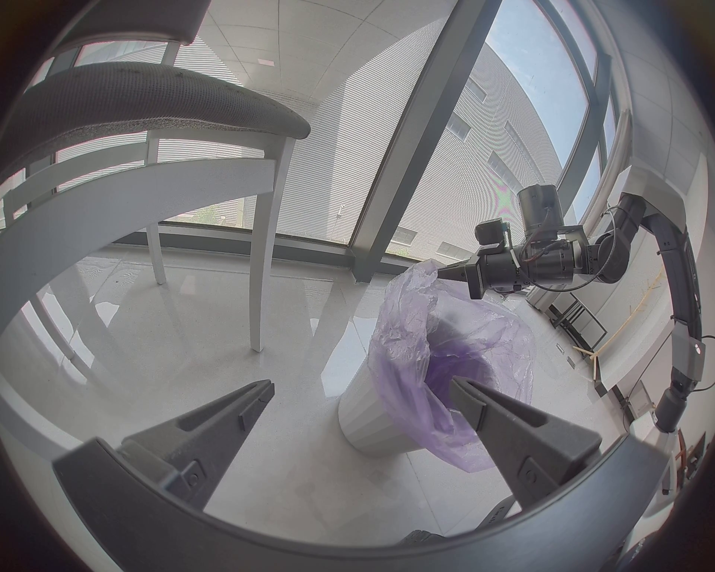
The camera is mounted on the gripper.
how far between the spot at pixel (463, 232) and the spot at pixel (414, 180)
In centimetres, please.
61.5 cm
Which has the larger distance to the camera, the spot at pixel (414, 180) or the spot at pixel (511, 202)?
the spot at pixel (511, 202)
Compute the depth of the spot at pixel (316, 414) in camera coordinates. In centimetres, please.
34.2 cm
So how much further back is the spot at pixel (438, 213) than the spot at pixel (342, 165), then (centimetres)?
25.4 cm
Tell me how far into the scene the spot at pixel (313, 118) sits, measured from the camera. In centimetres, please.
48.4 cm
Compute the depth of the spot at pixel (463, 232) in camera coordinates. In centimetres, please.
99.7 cm
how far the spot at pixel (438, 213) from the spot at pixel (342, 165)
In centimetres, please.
52.3 cm
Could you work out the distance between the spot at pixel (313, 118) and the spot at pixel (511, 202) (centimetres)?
120.7 cm
